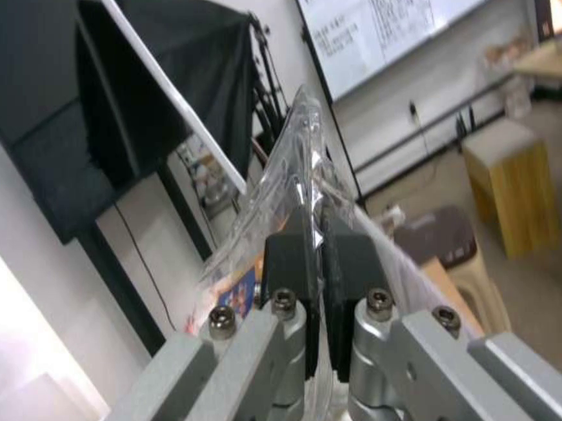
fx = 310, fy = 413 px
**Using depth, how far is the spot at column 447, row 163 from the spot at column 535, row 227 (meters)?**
1.083 m

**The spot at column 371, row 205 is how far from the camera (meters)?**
About 2.637 m from the camera.

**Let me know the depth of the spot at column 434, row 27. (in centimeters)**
Estimated at 219.0 cm.

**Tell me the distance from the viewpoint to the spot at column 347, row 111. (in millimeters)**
The spot at column 347, row 111 sits about 2630 mm away.

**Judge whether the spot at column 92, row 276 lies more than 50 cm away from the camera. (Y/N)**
Y

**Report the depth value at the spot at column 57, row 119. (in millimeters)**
720 mm.

